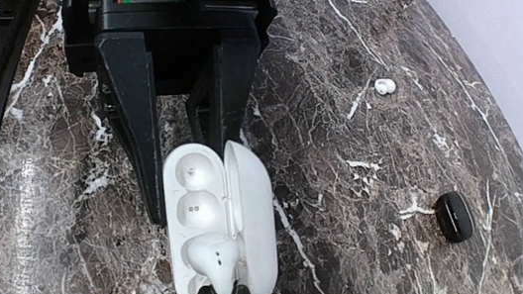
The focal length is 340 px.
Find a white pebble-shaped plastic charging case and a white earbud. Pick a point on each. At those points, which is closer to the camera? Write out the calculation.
White pebble-shaped plastic charging case: pixel (212, 195), depth ≈ 12.6 cm
White earbud: pixel (212, 252), depth ≈ 9.2 cm
Compare the depths: 9.2 < 12.6
Closer to the camera: white earbud
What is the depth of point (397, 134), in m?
0.339
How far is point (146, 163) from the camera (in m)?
0.128
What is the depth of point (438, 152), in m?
0.341
